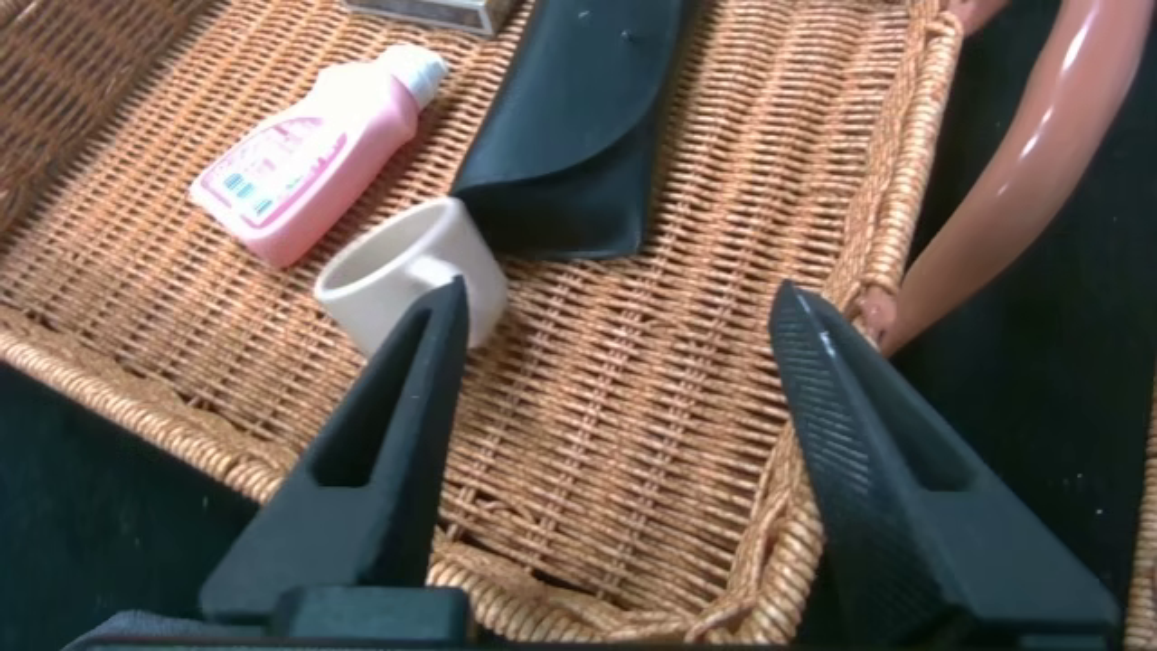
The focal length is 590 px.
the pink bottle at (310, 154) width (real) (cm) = 4.7
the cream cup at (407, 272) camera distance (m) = 0.183
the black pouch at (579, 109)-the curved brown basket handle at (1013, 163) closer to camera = curved brown basket handle
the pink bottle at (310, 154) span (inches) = 4.5
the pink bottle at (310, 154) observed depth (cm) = 24.0
